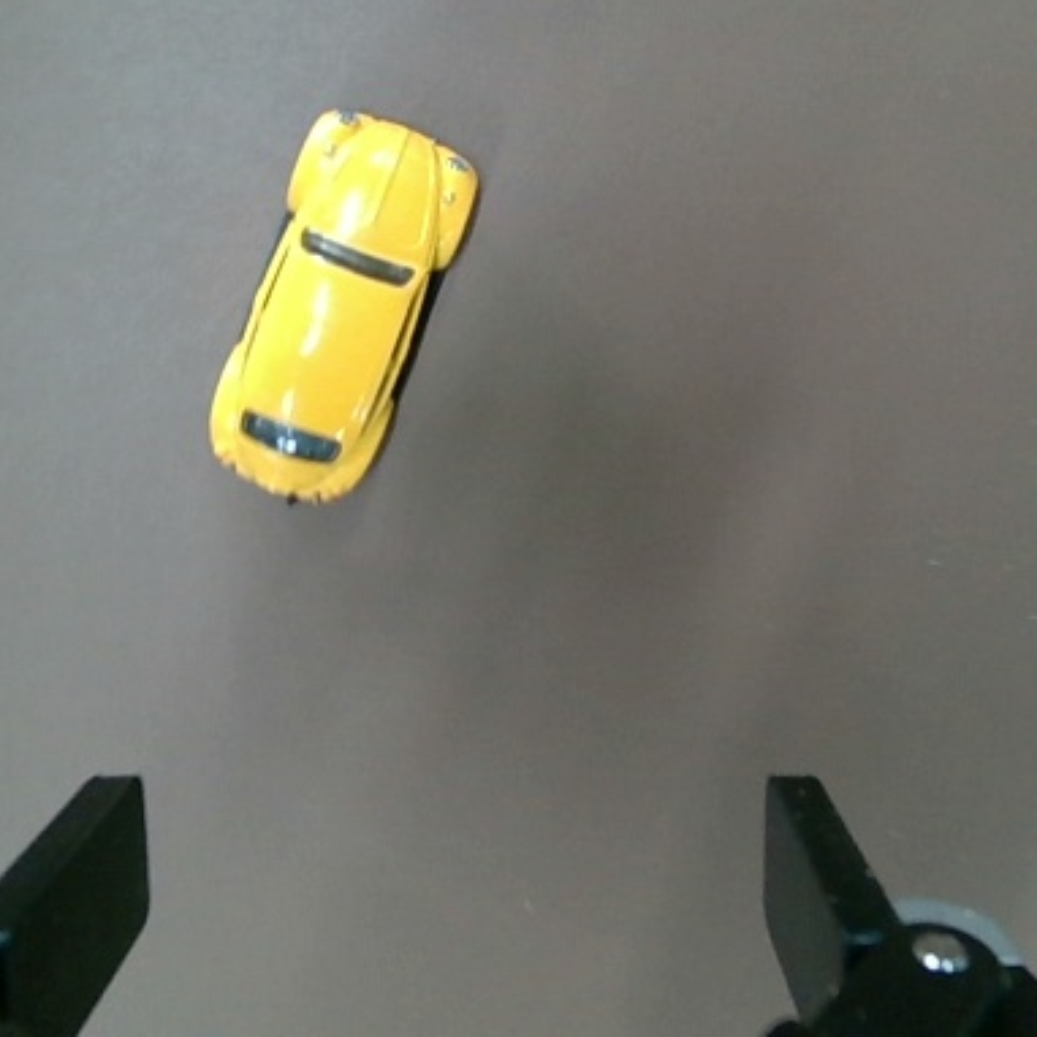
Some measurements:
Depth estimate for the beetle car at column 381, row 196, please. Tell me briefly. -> I'd say 27.0 cm.
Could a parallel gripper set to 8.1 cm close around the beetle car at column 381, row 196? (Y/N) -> Y.
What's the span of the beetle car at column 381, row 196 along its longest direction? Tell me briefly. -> Looks like 10.4 cm.
